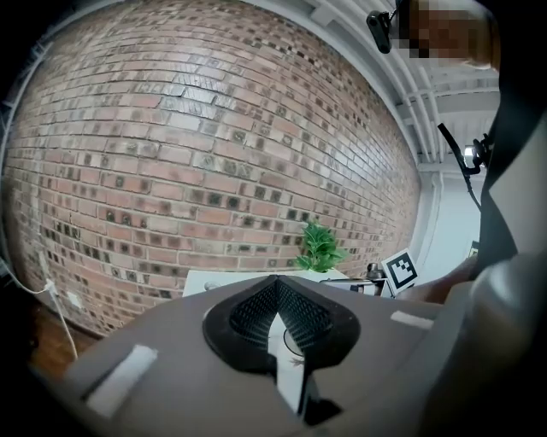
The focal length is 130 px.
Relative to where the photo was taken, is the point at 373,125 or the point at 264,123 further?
the point at 373,125

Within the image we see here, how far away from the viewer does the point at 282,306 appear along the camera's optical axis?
0.312 ft

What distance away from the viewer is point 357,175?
0.740 m

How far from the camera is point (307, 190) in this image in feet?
1.940

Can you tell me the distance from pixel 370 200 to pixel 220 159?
103.2 cm

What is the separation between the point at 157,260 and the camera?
0.375m

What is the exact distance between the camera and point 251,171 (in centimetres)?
46.9

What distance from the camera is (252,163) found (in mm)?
465

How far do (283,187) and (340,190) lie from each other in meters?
0.376

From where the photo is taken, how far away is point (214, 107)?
14.29 inches

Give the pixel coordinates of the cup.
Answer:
(291, 340)

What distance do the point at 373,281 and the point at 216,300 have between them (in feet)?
0.853

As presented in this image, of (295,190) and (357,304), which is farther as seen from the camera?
(295,190)

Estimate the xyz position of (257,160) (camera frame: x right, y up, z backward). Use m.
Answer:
(-0.067, 0.215, -0.470)

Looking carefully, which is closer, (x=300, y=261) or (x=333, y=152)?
(x=300, y=261)

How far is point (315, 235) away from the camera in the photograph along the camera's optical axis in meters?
0.526

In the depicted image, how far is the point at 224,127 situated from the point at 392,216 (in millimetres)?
1709

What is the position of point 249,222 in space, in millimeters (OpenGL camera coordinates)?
(-100, -26, -505)
